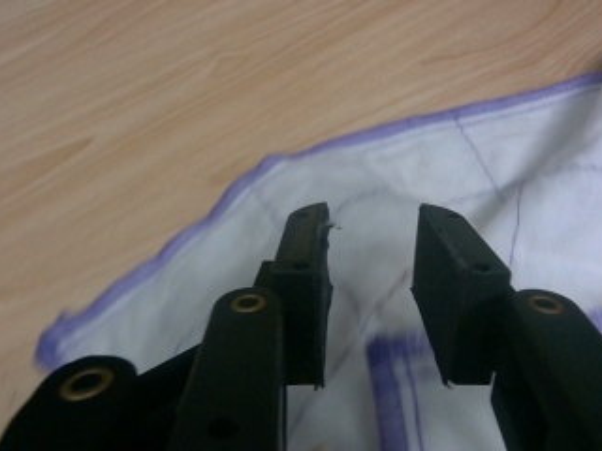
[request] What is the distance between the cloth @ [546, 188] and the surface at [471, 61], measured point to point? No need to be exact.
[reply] 8 centimetres
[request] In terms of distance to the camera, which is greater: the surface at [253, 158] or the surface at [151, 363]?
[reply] The surface at [253, 158]
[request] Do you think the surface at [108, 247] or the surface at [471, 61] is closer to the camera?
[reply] The surface at [108, 247]
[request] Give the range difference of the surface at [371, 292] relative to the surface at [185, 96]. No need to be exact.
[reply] -5 centimetres
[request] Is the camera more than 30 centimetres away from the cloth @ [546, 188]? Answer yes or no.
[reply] No
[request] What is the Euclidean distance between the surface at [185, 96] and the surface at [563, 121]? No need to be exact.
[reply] 18 centimetres
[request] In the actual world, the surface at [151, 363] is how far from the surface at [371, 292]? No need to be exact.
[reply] 8 centimetres
